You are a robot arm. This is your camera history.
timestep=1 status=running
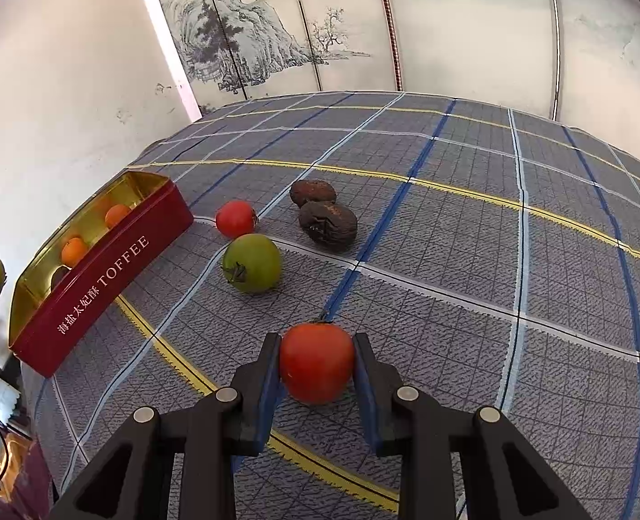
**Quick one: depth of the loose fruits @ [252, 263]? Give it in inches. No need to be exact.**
6 in

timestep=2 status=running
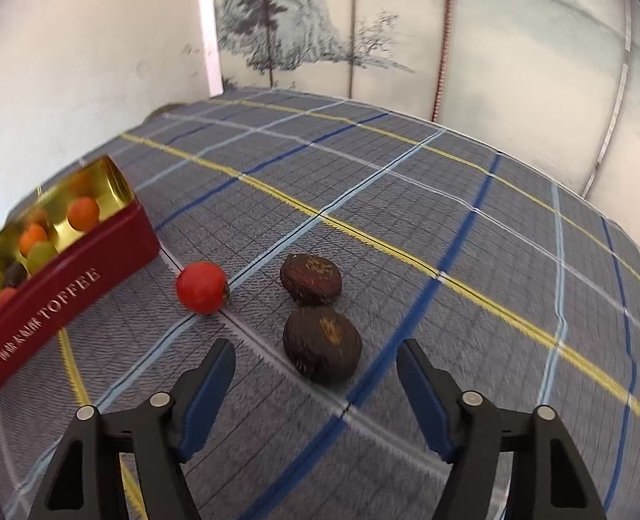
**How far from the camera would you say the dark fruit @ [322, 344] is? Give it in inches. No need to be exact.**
5 in

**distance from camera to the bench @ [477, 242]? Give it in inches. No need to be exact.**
8 in

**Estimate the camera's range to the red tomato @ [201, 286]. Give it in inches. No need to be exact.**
6 in

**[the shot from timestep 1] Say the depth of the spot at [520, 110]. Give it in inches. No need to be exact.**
22 in

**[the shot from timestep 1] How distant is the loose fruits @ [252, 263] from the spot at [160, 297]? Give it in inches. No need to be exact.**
4 in

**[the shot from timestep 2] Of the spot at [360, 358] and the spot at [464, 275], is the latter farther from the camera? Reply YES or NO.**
YES

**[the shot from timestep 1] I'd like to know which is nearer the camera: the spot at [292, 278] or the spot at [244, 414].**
The spot at [244, 414]

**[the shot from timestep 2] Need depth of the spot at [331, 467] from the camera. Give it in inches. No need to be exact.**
4 in

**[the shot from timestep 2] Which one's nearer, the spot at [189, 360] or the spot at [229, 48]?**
The spot at [189, 360]

